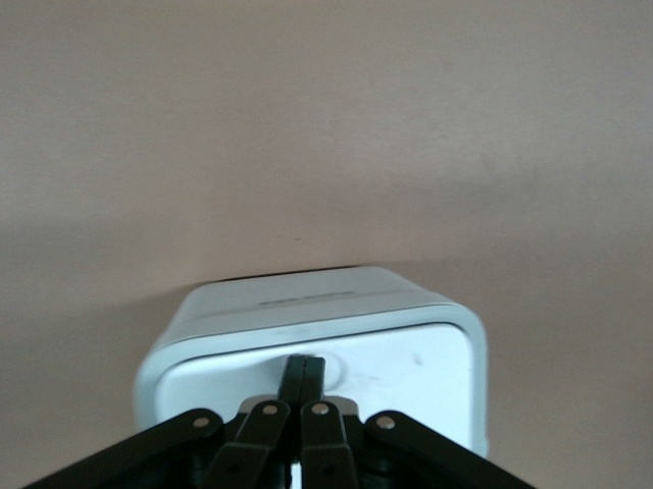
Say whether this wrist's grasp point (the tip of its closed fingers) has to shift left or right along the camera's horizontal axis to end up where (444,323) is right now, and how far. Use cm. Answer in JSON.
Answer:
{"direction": "right", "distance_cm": 5.8}

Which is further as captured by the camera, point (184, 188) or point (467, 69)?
point (467, 69)

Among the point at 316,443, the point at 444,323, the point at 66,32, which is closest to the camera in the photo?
the point at 316,443

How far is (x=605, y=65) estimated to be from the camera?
0.967ft

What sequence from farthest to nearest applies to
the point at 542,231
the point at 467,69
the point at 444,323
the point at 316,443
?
the point at 542,231 → the point at 467,69 → the point at 444,323 → the point at 316,443

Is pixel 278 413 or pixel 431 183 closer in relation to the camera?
pixel 278 413

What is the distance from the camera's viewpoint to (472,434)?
0.174 m

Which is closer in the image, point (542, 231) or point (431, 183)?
point (431, 183)

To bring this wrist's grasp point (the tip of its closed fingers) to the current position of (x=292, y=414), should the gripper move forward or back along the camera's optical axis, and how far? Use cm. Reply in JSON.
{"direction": "back", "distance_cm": 4.4}

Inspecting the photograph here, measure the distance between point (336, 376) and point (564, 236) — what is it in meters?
0.246

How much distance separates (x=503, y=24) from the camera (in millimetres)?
274

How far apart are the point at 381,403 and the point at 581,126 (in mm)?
268

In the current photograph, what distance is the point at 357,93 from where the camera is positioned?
10.26 inches

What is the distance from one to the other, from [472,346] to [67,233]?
0.237 meters

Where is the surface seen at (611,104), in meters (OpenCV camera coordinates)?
(0.217, -0.111, 0.301)

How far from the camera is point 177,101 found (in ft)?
0.785

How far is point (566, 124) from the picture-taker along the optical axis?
29.6 cm

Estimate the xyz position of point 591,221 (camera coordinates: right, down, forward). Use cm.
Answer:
(20.9, -2.2, 31.4)

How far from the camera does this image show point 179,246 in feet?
0.830

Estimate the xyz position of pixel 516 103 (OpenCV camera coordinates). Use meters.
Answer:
(0.136, -0.106, 0.285)

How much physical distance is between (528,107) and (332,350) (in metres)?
0.242

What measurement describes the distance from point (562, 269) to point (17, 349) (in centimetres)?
39.0

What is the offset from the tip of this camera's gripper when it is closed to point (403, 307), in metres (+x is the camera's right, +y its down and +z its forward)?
(0.042, -0.037, 0.004)

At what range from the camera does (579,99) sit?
295 mm

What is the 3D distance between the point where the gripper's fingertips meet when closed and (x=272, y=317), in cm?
3.6

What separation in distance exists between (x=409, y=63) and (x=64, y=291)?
26.6 cm

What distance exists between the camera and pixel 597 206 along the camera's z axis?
312mm
